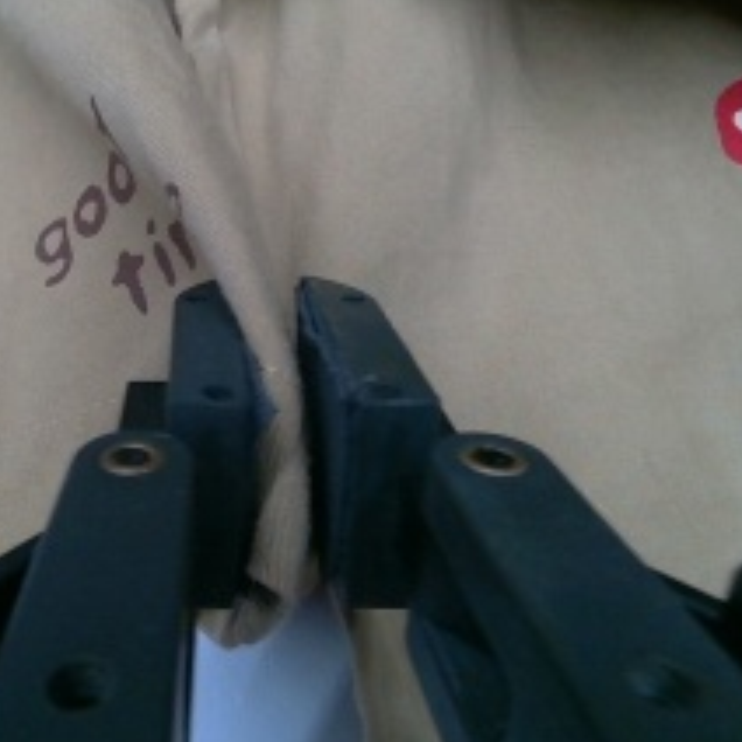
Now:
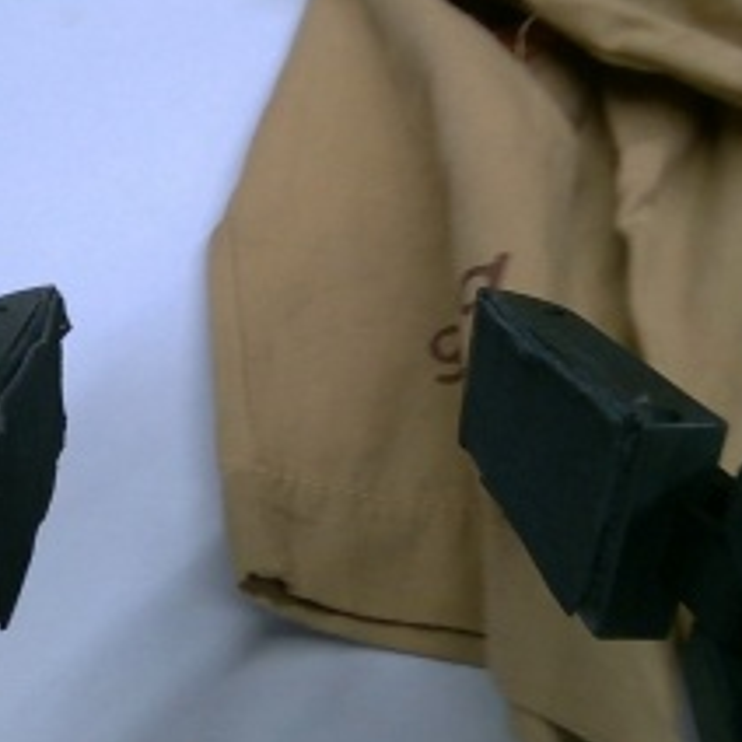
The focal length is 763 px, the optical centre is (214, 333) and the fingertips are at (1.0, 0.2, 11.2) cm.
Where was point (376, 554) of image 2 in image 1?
[4, 500]
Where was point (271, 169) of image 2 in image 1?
out of view
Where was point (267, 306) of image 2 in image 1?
out of view
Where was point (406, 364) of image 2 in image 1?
[14, 279]
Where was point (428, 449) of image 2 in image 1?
[44, 362]
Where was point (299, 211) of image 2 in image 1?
out of view
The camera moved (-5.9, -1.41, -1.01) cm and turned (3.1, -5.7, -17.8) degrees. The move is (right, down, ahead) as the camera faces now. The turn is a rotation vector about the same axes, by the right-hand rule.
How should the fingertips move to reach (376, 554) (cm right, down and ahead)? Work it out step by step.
Match in image 1: (4, 500)
Lens distortion: small
Corrected for the turn = (4, 500) rotated by (-3.1, 5.7, 17.8) degrees = (34, 478)
Parallax in x = 34 - 376 = -342 px
Pixels from centre = 34 - 214 = -180 px
Depth = (focal length * move right - pixels from centre * move ahead) / parallax = (763 * (-5.9) - (-180) * (-1.01)) / (-342) = (-4501.7 - 181.8) / (-342) = -4683.5 / (-342) = 13.7 cm
Right of the camera = (x - centre x) * depth / focal length = (376 - 214) * 13.7 / 763 = 2.9 cm
Down from the camera = (y - centre y) * depth / focal length = (554 - 333) * 13.7 / 763 = 4.0 cm
From the fingertips = (right, down, depth) - fingertips = (2.9, 4.0, 13.7) - (1.0, 0.2, 11.2) = (1.9, 3.8, 2.5) cm
Would closing now pinch that exact spot? no
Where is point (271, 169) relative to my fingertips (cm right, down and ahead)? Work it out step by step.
Match in image 1: out of view, so can't triangulate
Depth ≈ 18.7 cm
Right of the camera = (x - centre x) * depth / focal length = (271 - 214) * 18.7 / 763 = 1.4 cm
Down from the camera = (y - centre y) * depth / focal length = (169 - 333) * 18.7 / 763 = -4.0 cm
From the fingertips = (right, down, depth) - fingertips = (1.4, -4.0, 18.7) - (1.0, 0.2, 11.2) = (0.4, -4.2, 7.5) cm
Would closing now pinch that exact spot? no
